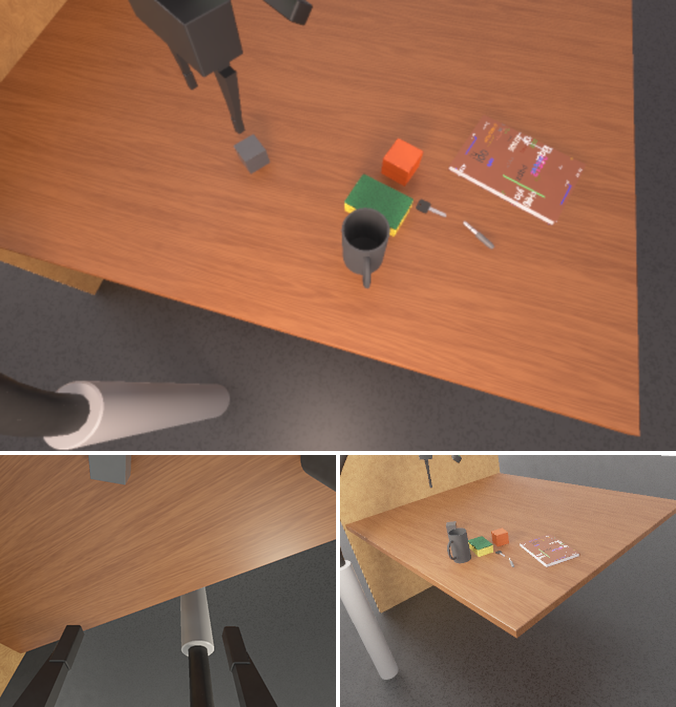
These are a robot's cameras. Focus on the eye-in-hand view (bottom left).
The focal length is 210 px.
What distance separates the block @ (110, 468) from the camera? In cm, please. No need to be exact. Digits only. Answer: 25
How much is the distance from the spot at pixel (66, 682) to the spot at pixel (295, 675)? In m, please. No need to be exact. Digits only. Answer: 2.42
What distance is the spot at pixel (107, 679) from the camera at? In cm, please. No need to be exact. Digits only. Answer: 226
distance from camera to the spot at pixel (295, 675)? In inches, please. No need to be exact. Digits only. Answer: 81
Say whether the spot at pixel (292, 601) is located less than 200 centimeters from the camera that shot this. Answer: yes
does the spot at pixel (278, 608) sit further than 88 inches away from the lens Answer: no
